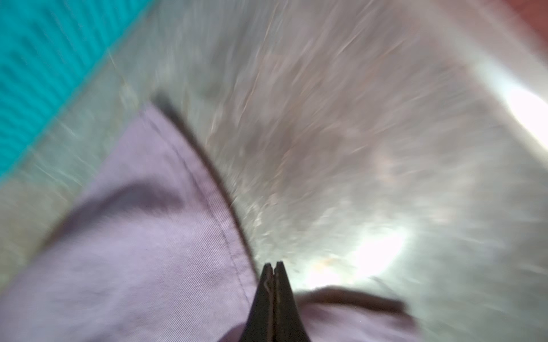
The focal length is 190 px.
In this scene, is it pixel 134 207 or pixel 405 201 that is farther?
pixel 134 207

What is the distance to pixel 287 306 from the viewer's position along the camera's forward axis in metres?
0.067

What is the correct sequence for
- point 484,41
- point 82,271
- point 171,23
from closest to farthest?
point 484,41, point 171,23, point 82,271

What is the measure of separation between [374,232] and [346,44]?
0.388ft

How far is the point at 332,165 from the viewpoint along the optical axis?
0.432 ft

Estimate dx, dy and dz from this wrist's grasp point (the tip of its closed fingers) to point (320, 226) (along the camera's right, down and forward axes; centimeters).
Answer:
(3.6, -1.1, 4.1)

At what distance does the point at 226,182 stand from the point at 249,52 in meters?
0.090

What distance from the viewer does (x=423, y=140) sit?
12.1 centimetres

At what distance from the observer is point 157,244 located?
158 mm

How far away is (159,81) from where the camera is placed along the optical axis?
0.493ft

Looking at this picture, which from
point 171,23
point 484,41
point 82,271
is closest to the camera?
point 484,41

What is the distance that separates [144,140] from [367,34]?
0.177 metres

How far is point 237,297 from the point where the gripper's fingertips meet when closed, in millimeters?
75

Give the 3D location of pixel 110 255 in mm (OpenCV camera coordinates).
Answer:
(-137, 72, 165)

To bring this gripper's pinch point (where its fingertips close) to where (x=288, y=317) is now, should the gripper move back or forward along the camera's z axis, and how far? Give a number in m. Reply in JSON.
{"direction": "back", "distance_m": 0.032}

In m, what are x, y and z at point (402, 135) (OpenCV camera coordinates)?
(0.084, -0.018, 0.123)

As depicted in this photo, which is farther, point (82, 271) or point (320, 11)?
point (82, 271)

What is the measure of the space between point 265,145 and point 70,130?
6.83 inches

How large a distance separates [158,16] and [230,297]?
0.210 metres

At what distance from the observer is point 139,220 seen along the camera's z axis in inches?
6.27

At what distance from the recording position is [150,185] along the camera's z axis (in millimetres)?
156

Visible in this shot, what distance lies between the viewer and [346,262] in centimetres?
13.4

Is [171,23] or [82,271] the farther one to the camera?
[82,271]

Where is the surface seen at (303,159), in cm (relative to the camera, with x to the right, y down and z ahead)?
(2.3, -0.5, 13.5)

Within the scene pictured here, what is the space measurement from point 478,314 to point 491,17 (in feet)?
0.556

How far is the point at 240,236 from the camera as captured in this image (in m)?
0.146

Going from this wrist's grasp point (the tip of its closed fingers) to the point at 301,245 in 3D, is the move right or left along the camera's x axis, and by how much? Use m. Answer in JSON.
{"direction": "right", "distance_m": 0.023}
